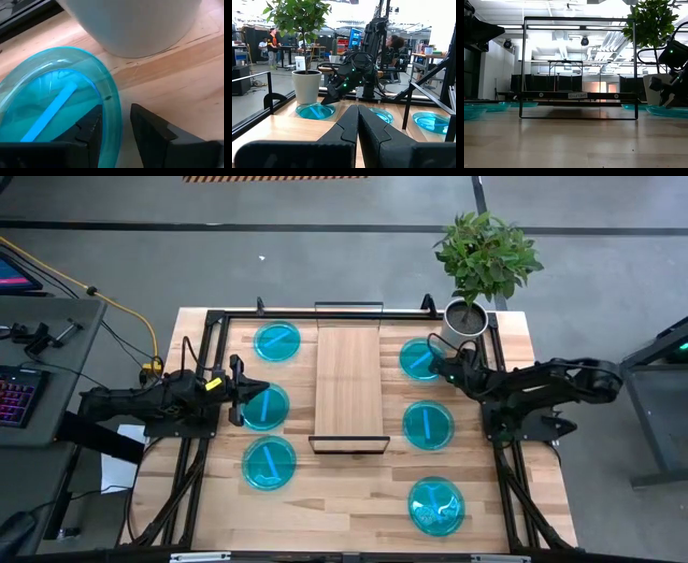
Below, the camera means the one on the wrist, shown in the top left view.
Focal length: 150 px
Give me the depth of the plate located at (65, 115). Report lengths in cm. Close to 13.5 cm.
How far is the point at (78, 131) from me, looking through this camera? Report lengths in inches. It's roughly 2.6 in from the lens.
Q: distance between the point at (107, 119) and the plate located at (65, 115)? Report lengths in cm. Estimated: 4.2 cm.
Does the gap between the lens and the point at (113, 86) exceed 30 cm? No.
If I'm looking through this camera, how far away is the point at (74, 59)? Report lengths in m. Maybe 0.159 m.
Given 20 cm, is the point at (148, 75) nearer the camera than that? Yes.
